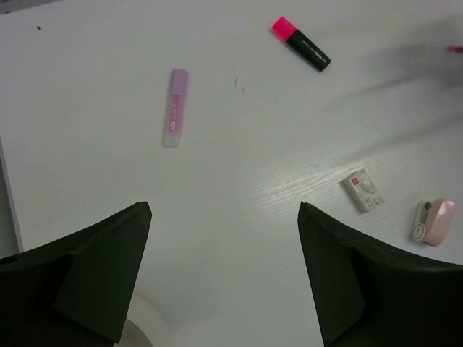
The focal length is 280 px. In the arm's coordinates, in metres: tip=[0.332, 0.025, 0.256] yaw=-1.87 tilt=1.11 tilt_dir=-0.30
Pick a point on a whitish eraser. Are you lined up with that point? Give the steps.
Whitish eraser: at (359, 184)
Spot straight below the gripper: (228, 230)
Offset right in the picture ≈ 0.183 m
Offset up in the picture ≈ 0.062 m
Picture right, in the arm's axes = (cos(yaw), sin(yaw)) = (cos(-1.87), sin(-1.87)) = (-0.295, -0.956)
Picture up, in the arm's axes = (-sin(yaw), cos(yaw)) = (0.956, -0.295)
Move = offset right × picture right + offset up × picture up = 0.183 × (-0.295, -0.956) + 0.062 × (0.956, -0.295) = (0.005, -0.193) m
New position = tip + move = (0.332, 0.025) + (0.005, -0.193) = (0.337, -0.168) m
Length of the move = √(0.005² + (-0.193)²) = 0.193 m
Lined up (within 0.02 m)? 0.193 ≥ 0.02, so no
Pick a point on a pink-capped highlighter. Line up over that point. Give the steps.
Pink-capped highlighter: at (174, 122)
Spot straight below the gripper: (228, 230)
Offset right in the picture ≈ -0.077 m
Offset up in the picture ≈ 0.150 m
Picture right, in the arm's axes = (cos(yaw), sin(yaw)) = (cos(-1.87), sin(-1.87)) = (-0.295, -0.956)
Picture up, in the arm's axes = (-sin(yaw), cos(yaw)) = (0.956, -0.295)
Move = offset right × picture right + offset up × picture up = -0.077 × (-0.295, -0.956) + 0.150 × (0.956, -0.295) = (0.166, 0.029) m
New position = tip + move = (0.332, 0.025) + (0.166, 0.029) = (0.498, 0.054) m
Length of the move = √(0.166² + 0.029²) = 0.169 m
Already lined up (within 0.02 m)? 0.169 ≥ 0.02, so no
